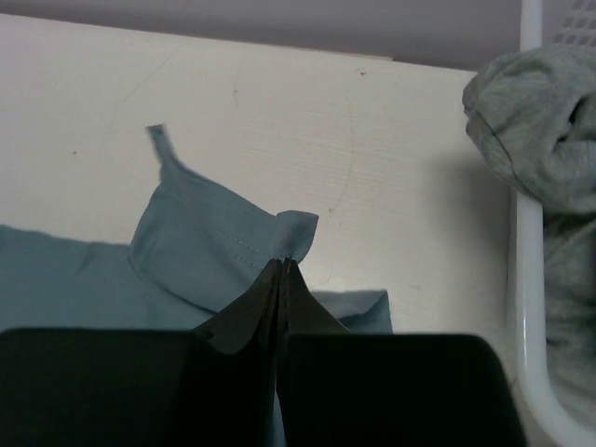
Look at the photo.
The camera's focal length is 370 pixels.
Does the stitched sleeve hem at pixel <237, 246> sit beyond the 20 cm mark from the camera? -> yes
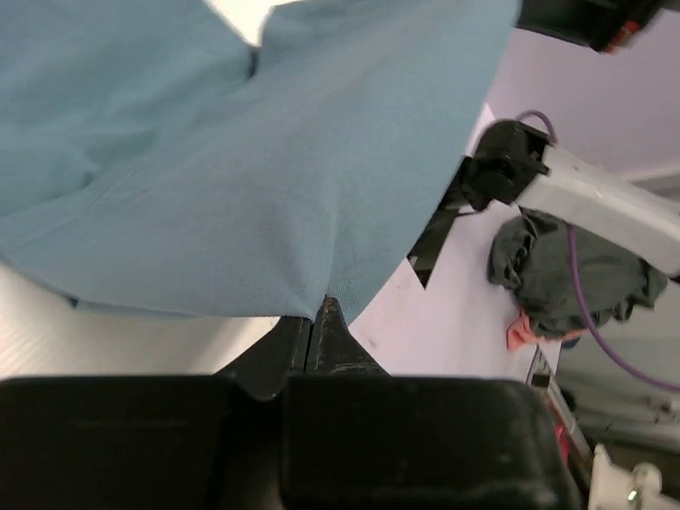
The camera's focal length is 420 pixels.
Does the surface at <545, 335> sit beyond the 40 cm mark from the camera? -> yes
